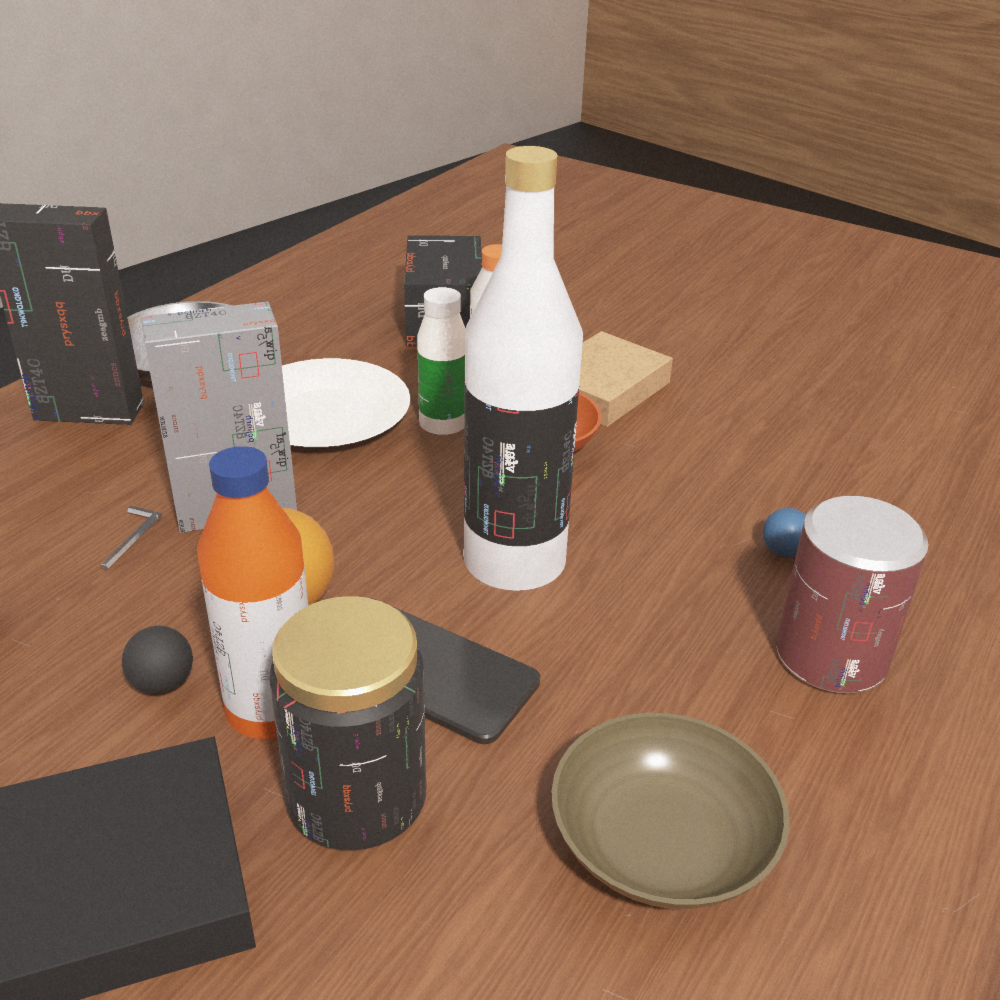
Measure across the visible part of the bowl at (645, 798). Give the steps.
Physical size ≈ 12.6 cm
Edge pixels: (563, 757), (776, 863)
Size in pixels = sqrt((776 - 563)^2 + (863 - 757)^2) = 238 px
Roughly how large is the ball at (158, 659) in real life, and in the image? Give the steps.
Physical size ≈ 4.1 cm
Edge pixels: (122, 659), (192, 659)
Size in pixels = 192 - 122 = 70 px
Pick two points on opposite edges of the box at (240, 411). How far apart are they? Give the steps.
Physical size ≈ 8.8 cm
Edge pixels: (160, 424), (285, 404)
Size in pixels = sqrt((285 - 160)^2 + (424 - 404)^2) = 127 px
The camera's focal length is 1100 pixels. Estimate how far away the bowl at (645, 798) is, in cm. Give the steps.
Distance = focal length * physical size / size in pixels = 1100 * 12.6 / 238 = 58.2 cm
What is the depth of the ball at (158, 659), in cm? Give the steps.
Distance = focal length * physical size / size in pixels = 1100 * 4.1 / 70 = 64.4 cm
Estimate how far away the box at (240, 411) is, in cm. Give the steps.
Distance = focal length * physical size / size in pixels = 1100 * 8.8 / 127 = 76.2 cm
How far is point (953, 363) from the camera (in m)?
1.077
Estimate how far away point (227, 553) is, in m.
0.591
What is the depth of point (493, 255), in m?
0.952
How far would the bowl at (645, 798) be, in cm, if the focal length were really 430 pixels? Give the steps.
Distance = focal length * physical size / size in pixels = 430 * 12.6 / 238 = 22.8 cm
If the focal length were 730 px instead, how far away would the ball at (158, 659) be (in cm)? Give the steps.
Distance = focal length * physical size / size in pixels = 730 * 4.1 / 70 = 42.8 cm
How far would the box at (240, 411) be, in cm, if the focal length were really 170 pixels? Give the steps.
Distance = focal length * physical size / size in pixels = 170 * 8.8 / 127 = 11.8 cm
